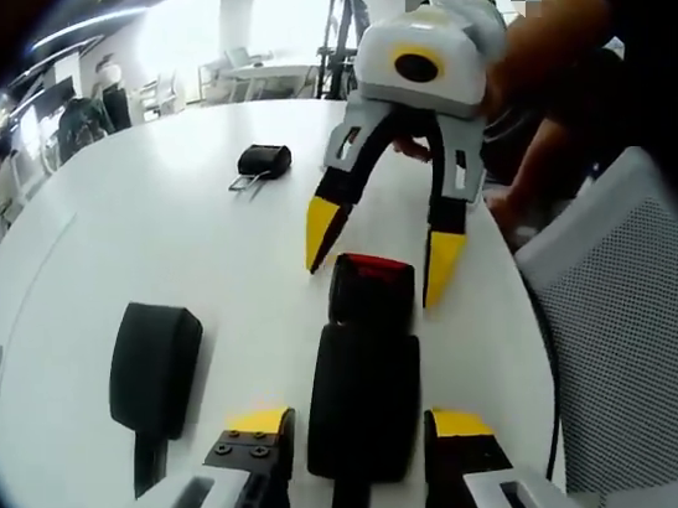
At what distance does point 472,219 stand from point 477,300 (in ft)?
0.345

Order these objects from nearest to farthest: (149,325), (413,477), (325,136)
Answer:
(413,477), (149,325), (325,136)

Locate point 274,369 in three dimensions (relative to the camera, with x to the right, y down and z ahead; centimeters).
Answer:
(-3.7, 6.4, 13.3)

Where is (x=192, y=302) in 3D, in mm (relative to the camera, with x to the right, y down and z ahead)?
(-102, 31, 159)

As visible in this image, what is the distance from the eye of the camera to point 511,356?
0.142m

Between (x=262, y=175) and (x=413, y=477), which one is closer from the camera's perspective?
(x=413, y=477)

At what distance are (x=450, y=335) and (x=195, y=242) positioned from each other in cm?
21.0

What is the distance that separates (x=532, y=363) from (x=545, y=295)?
72 mm

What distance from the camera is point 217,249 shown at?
0.194m

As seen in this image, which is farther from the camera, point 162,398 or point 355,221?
point 355,221

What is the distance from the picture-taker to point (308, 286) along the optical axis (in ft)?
0.572

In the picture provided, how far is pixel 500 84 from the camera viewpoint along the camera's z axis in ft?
0.484

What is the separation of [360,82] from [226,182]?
0.184 metres

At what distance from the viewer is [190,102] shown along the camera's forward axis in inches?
127.82

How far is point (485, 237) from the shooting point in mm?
227

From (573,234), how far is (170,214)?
0.381m

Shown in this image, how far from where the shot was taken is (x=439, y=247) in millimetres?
150

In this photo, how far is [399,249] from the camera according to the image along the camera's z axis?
0.670 ft

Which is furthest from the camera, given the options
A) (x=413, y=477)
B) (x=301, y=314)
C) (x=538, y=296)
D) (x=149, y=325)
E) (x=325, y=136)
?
(x=325, y=136)

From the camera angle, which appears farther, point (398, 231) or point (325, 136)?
point (325, 136)

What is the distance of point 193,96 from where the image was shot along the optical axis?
125.28 inches

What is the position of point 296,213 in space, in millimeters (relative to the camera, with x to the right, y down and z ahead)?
(-37, -36, 227)

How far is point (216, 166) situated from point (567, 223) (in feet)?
1.271
